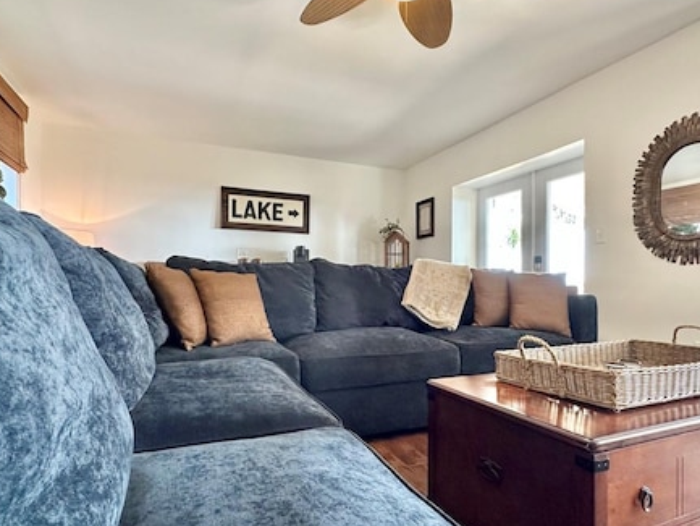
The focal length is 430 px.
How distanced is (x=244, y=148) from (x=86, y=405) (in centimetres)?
483

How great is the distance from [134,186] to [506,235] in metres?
3.91

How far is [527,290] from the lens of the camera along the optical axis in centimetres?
267

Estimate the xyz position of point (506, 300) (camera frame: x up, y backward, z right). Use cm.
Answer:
(-25, -276, 104)

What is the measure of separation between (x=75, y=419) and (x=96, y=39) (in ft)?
10.5

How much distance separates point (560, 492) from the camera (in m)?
0.86

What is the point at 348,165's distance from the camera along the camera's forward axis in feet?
18.2

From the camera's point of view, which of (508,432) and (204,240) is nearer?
(508,432)

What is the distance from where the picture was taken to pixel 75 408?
0.43 metres

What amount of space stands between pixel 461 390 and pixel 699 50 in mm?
2743

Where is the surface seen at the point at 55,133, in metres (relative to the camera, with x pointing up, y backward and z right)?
(1.25, -4.35, -2.87)

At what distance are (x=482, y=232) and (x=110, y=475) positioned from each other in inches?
182

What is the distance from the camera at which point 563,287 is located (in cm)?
259

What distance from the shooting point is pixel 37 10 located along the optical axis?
2611mm

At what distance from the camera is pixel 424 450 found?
186 centimetres

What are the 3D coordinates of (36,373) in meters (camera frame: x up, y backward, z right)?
(-0.10, -0.38, -0.27)

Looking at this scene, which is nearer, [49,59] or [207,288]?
[207,288]

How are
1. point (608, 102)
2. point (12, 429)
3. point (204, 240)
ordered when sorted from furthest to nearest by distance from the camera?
point (204, 240)
point (608, 102)
point (12, 429)

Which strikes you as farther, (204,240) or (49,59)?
(204,240)

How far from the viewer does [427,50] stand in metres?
2.91

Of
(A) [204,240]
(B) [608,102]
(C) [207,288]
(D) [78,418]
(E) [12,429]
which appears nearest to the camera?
(E) [12,429]

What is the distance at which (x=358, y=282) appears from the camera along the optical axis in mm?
2711

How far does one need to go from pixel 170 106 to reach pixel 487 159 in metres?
2.98
